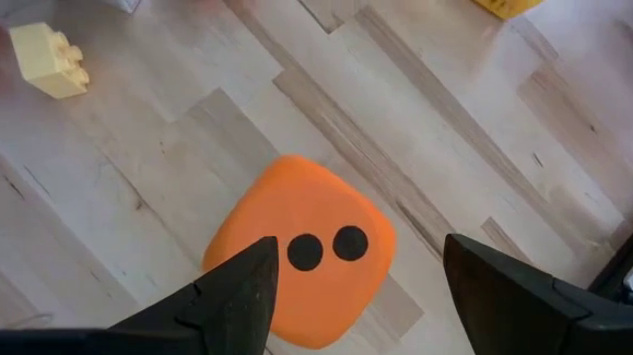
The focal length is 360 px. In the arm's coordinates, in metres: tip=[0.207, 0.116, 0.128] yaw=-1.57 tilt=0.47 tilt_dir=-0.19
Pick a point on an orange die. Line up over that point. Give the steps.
Orange die: pixel (300, 262)
Spot straight below the gripper: (345, 246)
Gap right in the picture ~ -0.021 m
Gap up in the picture ~ -0.007 m
Picture right, in the arm's axes = (cos(yaw), sin(yaw)) = (cos(-1.57), sin(-1.57)) = (0.001, -1.000)
Picture up, in the arm's axes = (-sin(yaw), cos(yaw)) = (1.000, 0.001)
Move = gap right * picture right + gap up * picture up = -0.021 * (0.001, -1.000) + (-0.007) * (1.000, 0.001) = (-0.007, 0.021) m
New position = tip + move = (0.207, 0.116) + (-0.007, 0.021) = (0.200, 0.137) m
Distance to move = sqrt((-0.007)**2 + 0.021**2) = 0.022 m
Lined up already (within 0.02 m)? 0.022 >= 0.02, so no
